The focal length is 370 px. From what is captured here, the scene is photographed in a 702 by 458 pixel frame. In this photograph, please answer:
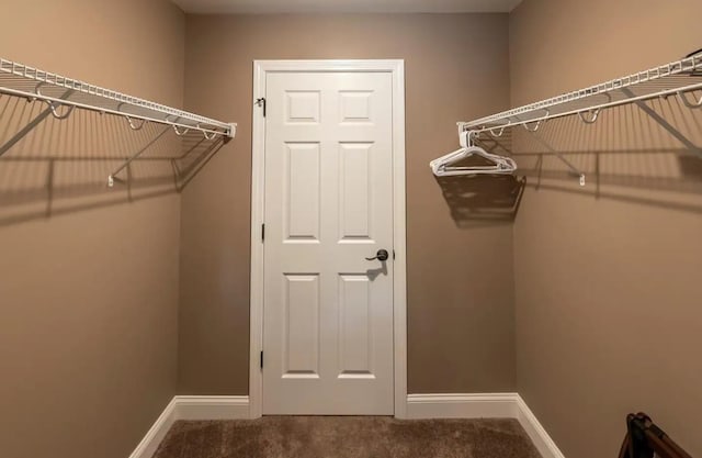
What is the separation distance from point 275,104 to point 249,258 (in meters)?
0.99

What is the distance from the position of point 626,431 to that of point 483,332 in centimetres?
99

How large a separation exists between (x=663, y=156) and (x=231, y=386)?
2423 mm

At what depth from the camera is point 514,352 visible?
2.33 meters

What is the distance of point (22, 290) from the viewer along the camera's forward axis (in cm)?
119

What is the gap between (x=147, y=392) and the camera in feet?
6.48

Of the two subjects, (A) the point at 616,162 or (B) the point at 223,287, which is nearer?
(A) the point at 616,162

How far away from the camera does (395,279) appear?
7.63ft

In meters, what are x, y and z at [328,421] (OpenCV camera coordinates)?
(-0.14, 1.18, 2.27)

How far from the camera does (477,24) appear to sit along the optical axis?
233cm

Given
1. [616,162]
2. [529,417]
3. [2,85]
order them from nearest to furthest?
[2,85] < [616,162] < [529,417]

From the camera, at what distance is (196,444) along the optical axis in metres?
2.08

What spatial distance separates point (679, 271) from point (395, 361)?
1.56 m

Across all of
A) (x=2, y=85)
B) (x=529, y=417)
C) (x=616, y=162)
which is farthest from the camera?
(x=529, y=417)

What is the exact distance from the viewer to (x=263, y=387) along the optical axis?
2316mm

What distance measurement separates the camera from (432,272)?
2334mm

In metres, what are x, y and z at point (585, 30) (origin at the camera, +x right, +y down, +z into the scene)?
(1.02, -0.86, 1.60)

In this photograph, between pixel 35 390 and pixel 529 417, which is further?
pixel 529 417

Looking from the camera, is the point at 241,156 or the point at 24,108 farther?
the point at 241,156

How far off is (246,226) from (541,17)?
2.05 meters

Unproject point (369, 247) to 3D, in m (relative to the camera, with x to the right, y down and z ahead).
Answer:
(0.11, 0.12, 2.33)

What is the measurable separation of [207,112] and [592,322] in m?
2.37

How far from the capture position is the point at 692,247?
111 cm
